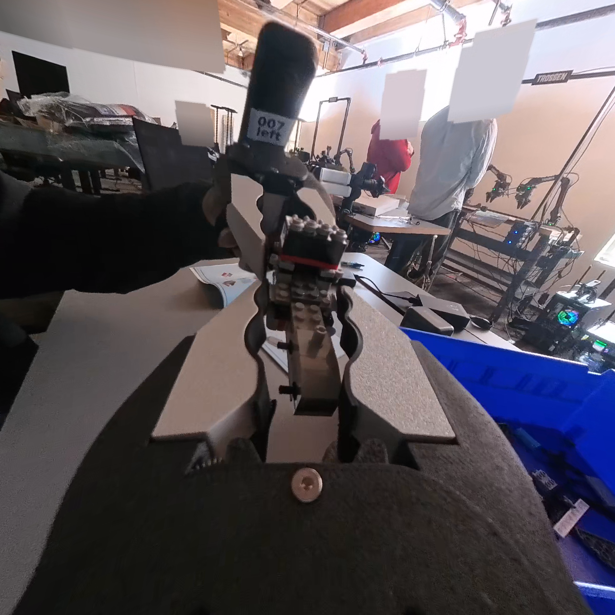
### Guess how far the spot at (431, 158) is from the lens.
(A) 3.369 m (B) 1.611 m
B

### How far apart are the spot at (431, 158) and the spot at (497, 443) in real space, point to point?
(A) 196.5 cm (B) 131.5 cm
A

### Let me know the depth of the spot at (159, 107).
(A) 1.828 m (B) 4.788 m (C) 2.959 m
B

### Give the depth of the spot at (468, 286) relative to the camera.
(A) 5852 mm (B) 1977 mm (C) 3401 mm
C

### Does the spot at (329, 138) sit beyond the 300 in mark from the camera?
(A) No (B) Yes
A

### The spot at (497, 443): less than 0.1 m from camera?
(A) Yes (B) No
A

